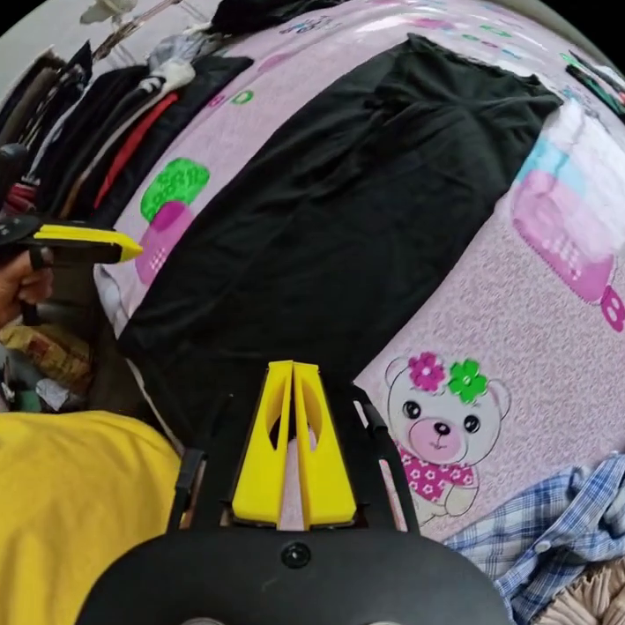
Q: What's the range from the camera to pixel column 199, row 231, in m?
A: 0.273 m
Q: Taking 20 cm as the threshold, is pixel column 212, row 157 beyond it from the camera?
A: yes
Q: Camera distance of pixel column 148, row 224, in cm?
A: 33.1 cm
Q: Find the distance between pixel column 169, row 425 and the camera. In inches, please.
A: 9.6 in
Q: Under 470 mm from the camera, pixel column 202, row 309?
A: yes
